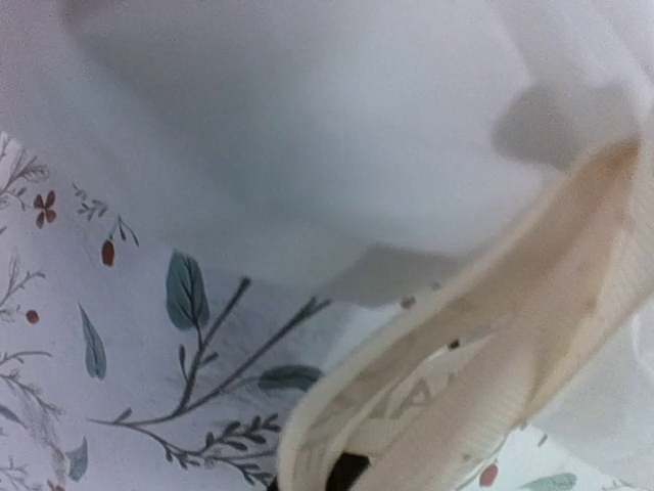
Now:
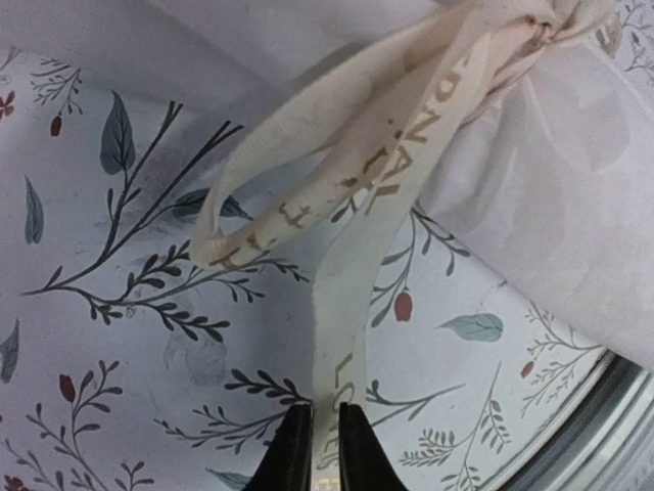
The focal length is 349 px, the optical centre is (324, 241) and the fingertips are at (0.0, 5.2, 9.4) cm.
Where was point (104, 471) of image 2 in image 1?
out of view
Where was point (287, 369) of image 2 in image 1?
out of view
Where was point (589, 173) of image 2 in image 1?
out of view
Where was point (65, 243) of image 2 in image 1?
[133, 388]
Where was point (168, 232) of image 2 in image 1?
[251, 403]
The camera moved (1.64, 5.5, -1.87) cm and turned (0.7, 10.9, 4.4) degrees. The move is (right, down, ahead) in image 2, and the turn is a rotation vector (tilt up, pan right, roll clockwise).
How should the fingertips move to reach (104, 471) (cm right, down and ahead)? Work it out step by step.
Match in image 1: out of view, so can't triangulate
Depth by eye ≈ 10.1 cm
Right of the camera ≈ -8.9 cm
Down from the camera ≈ 9.4 cm
From the fingertips = (right, down, depth) - fingertips = (-8.9, 9.4, 10.1) - (0.0, 5.2, 9.4) = (-8.9, 4.2, 0.7) cm
Would the fingertips close on that exact spot? no
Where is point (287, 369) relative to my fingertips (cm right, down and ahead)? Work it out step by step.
Match in image 1: out of view, so can't triangulate
Depth by eye ≈ 11.3 cm
Right of the camera ≈ -1.2 cm
Down from the camera ≈ 4.4 cm
From the fingertips = (right, down, depth) - fingertips = (-1.2, 4.4, 11.3) - (0.0, 5.2, 9.4) = (-1.2, -0.8, 1.9) cm
Would the fingertips close on that exact spot? no
